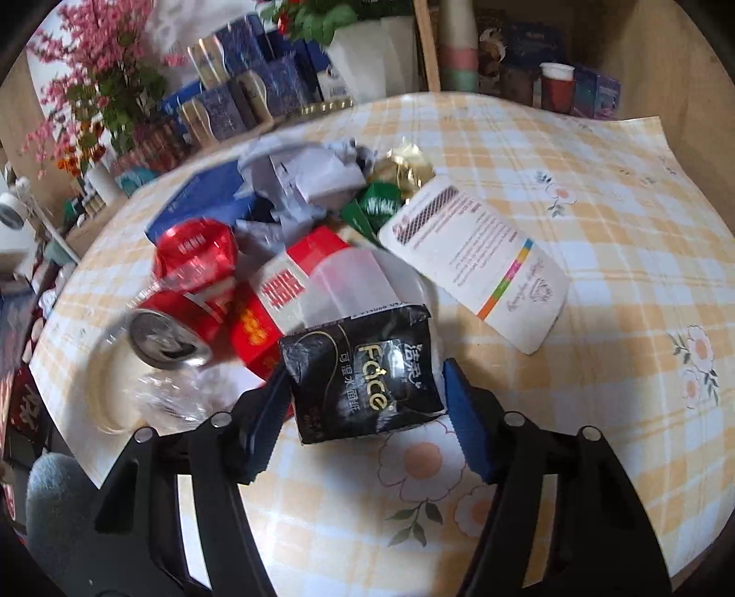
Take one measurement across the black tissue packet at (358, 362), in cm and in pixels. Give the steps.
Real size ≈ 4.8 cm
Edge pixels: (351, 317), (371, 435)
Size in the image = √((371 - 351)² + (435 - 317)²) = 120 px
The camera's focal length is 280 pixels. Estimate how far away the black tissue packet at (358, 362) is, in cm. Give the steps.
Distance from the camera = focal length · real size / size in the image = 280 · 4.8 / 120 = 11.2 cm
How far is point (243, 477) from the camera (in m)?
0.057
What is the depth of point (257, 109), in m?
0.606
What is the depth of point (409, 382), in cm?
10.3
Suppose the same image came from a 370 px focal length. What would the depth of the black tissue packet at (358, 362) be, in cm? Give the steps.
Distance from the camera = focal length · real size / size in the image = 370 · 4.8 / 120 = 14.8 cm
